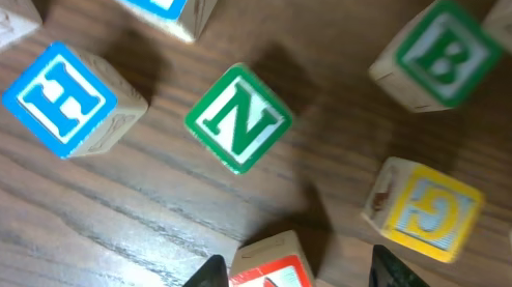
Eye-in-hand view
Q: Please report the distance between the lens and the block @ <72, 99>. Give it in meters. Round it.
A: 0.12 meters
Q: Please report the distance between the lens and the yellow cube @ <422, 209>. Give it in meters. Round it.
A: 0.12 meters
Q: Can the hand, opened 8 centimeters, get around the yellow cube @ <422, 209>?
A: Yes
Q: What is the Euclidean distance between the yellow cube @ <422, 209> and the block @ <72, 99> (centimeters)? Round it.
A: 13 centimeters
